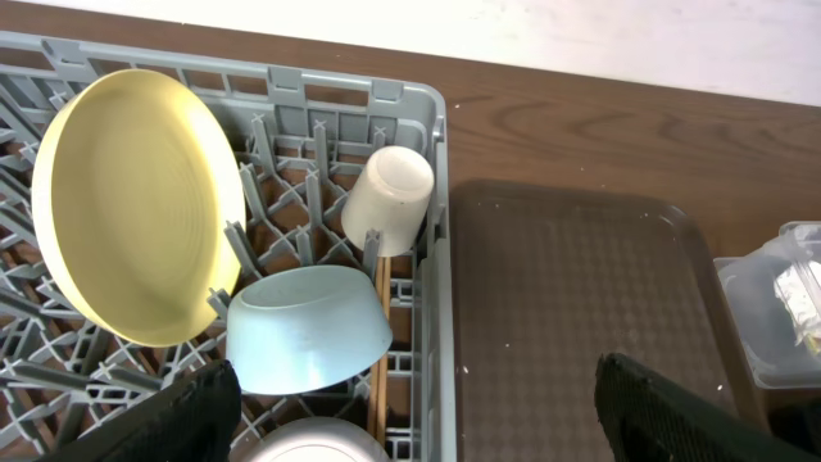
Does the yellow plate at column 136, row 204 have to move left or right to be centred horizontally in the picture? -> right
If the robot picked up the white cup at column 391, row 199, would it need to carry it left or right to reach the yellow plate at column 136, row 204? -> left
In comparison with the light blue bowl at column 308, row 327, is the yellow plate at column 136, row 204 positioned left or right in the photo? -> left
The yellow plate at column 136, row 204 stays put; if you carried the wooden chopsticks at column 379, row 393 there, would you move it right or left across the image? -> left
if the fingers only open to 10 inches, is the light blue bowl at column 308, row 327 narrow enough for them? True or false? -> true
can you tell me if the wooden chopsticks at column 379, row 393 is down or up from the yellow plate at column 136, row 204 in the picture? -> down
